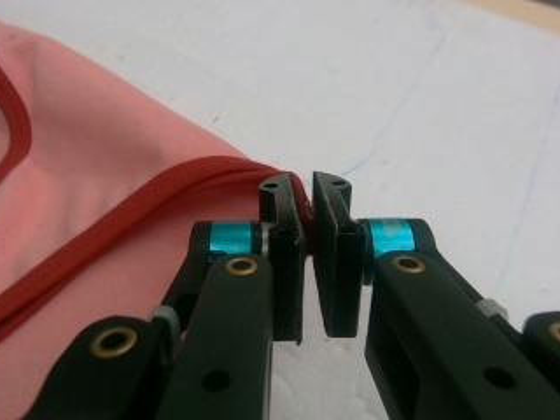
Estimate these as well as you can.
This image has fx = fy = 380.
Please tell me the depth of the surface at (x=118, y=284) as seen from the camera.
Estimated at 13.4 cm.

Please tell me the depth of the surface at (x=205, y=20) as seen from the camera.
Estimated at 24.2 cm.

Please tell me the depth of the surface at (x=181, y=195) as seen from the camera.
Estimated at 14.8 cm.

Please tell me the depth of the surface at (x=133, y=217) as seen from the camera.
Estimated at 13.9 cm.

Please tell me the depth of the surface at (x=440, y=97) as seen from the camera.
Estimated at 21.6 cm.

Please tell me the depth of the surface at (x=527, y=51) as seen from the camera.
Estimated at 24.5 cm.

